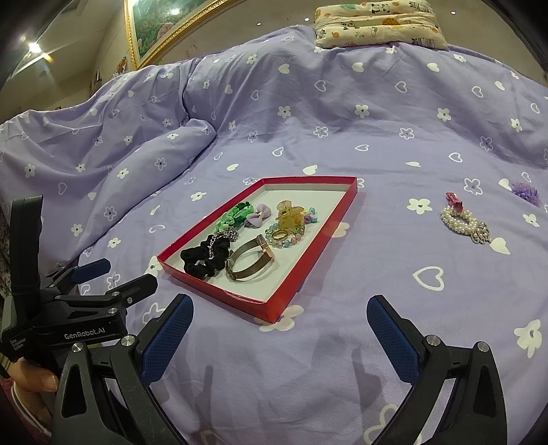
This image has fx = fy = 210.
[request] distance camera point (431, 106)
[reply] 0.381m
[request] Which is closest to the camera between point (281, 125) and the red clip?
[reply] the red clip
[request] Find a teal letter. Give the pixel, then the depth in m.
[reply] I can't find the teal letter in this picture.
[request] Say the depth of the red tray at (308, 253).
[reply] 0.211m
